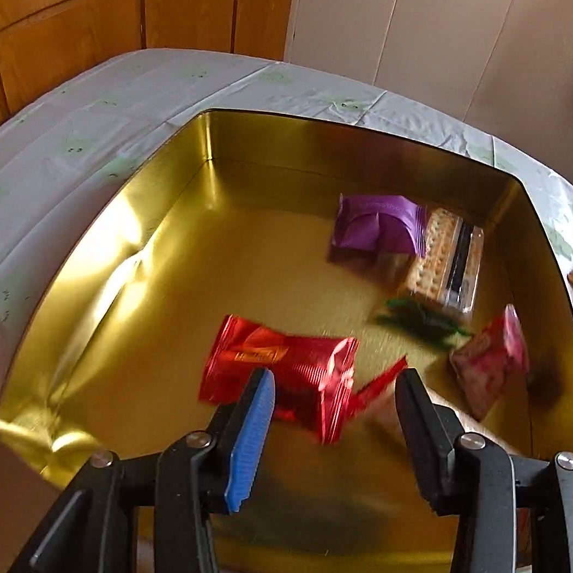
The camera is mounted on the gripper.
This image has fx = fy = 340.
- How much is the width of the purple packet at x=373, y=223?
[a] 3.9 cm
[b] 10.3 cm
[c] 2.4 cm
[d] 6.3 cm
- [a]
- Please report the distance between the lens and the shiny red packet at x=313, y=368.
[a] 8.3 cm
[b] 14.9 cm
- [b]
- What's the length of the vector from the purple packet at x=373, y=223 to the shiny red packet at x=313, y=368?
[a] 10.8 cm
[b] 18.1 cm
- [a]
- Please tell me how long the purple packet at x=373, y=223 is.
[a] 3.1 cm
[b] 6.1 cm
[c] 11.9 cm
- [b]
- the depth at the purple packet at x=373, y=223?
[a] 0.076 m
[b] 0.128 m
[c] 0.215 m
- [c]
